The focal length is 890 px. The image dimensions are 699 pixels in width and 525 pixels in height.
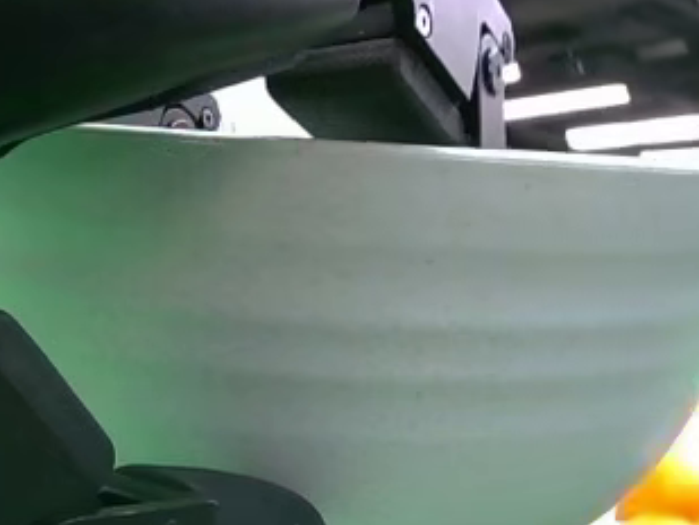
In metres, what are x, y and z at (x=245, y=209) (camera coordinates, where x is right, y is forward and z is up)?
(-0.011, 0.093, 0.006)

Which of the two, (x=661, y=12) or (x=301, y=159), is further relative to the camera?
(x=661, y=12)

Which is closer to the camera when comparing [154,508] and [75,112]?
[75,112]

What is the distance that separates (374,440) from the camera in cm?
10.5

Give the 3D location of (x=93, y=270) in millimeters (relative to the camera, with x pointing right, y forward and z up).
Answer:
(-29, 102, -1)

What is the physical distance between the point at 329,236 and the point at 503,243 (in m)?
0.019

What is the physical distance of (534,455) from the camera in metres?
0.115

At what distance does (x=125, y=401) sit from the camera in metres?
0.107

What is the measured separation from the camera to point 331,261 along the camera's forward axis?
0.094 metres

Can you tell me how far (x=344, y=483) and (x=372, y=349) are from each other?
0.020 metres

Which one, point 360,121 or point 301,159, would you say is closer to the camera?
point 301,159

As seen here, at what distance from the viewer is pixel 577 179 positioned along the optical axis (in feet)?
0.314

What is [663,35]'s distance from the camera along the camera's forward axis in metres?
5.387

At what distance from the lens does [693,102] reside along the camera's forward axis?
566.7 centimetres

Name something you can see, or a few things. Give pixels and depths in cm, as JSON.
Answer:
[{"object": "bowl", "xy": [390, 336], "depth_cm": 9.8}]

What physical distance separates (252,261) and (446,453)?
3.5 cm

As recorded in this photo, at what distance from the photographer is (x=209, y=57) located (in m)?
0.064
